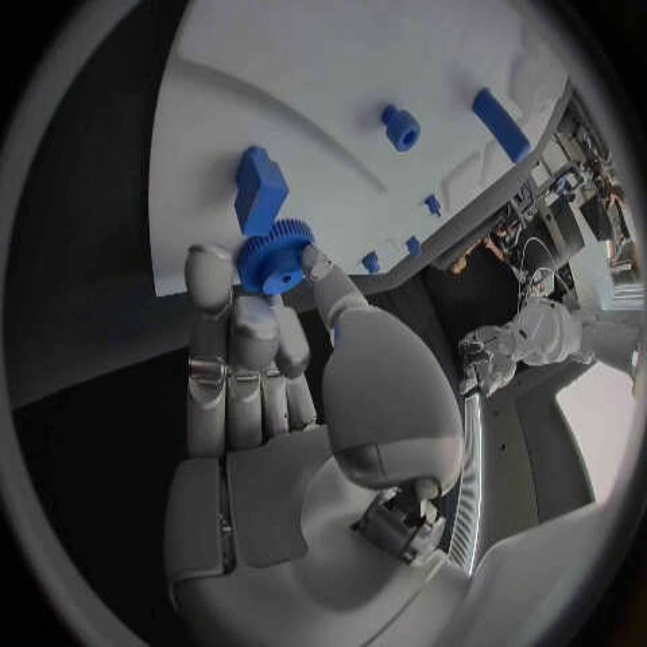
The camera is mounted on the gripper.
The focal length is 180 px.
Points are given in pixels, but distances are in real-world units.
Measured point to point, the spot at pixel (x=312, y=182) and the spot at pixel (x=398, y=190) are eighty-three millimetres apart.
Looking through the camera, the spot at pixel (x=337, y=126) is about fifty-six millimetres away.
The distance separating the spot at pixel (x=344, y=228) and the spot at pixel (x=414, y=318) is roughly one thousand six hundred sixty-six millimetres.
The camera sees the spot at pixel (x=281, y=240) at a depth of one hundred eight millimetres.
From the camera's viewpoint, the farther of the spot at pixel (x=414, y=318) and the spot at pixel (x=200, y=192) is the spot at pixel (x=414, y=318).
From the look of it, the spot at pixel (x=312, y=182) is ninety-two millimetres from the camera.
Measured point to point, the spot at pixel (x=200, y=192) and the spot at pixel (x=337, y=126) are sixty-four millimetres apart.
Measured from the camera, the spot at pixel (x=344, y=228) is one hundred fifty millimetres away.
